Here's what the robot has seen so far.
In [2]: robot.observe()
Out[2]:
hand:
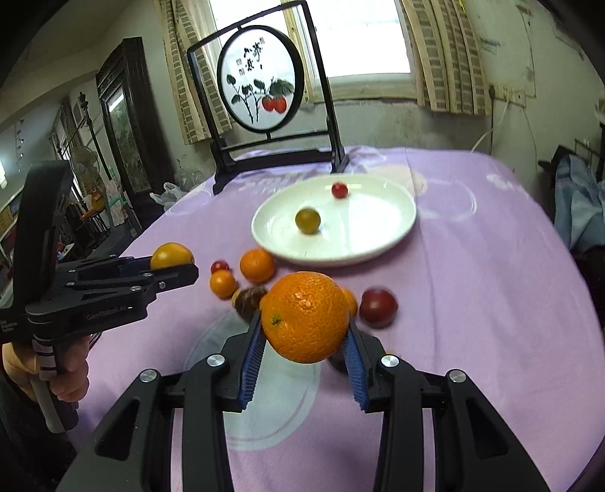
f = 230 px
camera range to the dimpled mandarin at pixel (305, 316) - 0.095 meters
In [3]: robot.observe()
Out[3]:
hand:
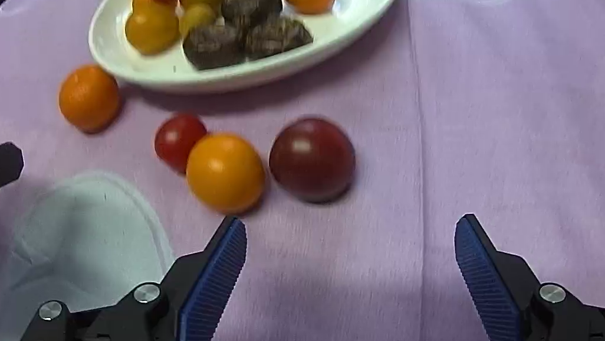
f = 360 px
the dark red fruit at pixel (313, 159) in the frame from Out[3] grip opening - 0.040 meters
